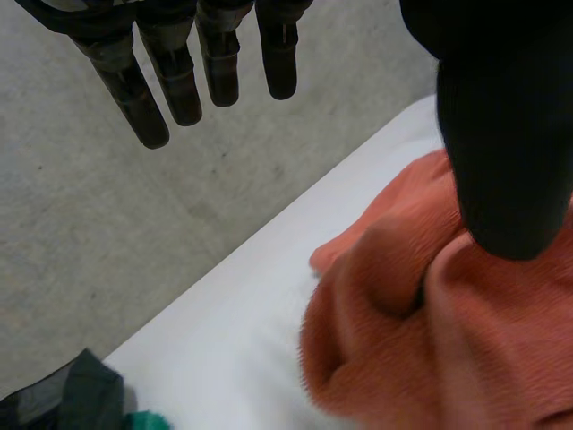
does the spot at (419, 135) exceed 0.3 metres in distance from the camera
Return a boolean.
True
